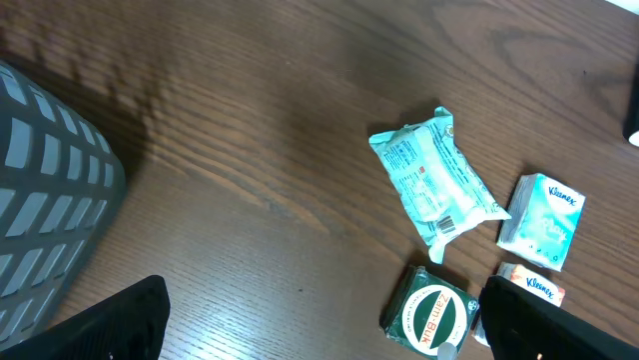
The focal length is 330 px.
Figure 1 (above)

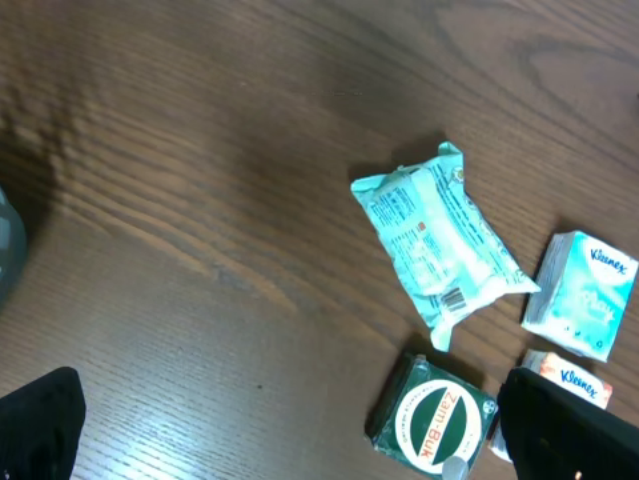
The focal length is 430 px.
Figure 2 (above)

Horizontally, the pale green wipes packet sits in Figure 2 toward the right.
